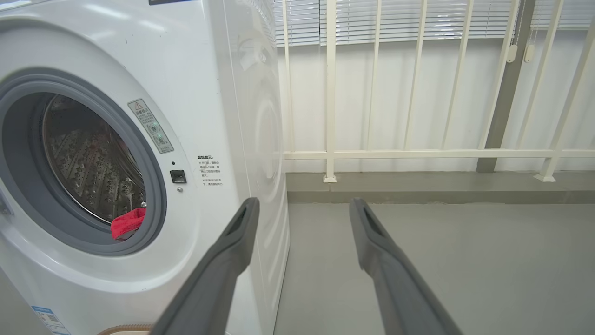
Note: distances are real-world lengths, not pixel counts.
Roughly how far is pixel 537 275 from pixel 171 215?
3.359 feet

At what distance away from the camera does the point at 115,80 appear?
11.99 inches

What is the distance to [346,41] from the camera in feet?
3.273

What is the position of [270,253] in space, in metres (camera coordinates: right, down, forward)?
(-0.055, 0.203, 0.528)

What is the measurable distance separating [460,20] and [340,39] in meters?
0.533

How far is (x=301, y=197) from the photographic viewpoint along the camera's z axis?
43.02 inches

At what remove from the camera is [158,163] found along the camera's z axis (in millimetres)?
350

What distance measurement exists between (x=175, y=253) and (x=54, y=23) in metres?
0.377

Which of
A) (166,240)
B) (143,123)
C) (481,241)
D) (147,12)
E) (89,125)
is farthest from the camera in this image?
(481,241)

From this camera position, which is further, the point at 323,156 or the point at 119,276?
the point at 323,156

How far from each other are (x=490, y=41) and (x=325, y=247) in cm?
118.9

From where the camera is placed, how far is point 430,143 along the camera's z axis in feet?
3.841

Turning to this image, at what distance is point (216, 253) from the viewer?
0.238ft

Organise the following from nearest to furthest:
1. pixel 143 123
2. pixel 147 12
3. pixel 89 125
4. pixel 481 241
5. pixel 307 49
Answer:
1. pixel 147 12
2. pixel 143 123
3. pixel 89 125
4. pixel 481 241
5. pixel 307 49

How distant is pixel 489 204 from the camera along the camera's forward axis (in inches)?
40.45

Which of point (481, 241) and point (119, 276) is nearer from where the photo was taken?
point (119, 276)

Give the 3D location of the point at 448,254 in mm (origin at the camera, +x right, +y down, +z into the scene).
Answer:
(539, 309, 776)

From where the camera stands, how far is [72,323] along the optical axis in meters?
0.497

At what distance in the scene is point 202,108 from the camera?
29.2cm

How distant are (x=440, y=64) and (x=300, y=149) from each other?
772 millimetres

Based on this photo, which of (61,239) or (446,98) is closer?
(61,239)

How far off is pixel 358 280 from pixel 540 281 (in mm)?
543

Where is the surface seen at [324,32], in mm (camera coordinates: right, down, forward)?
(132, -581, 984)
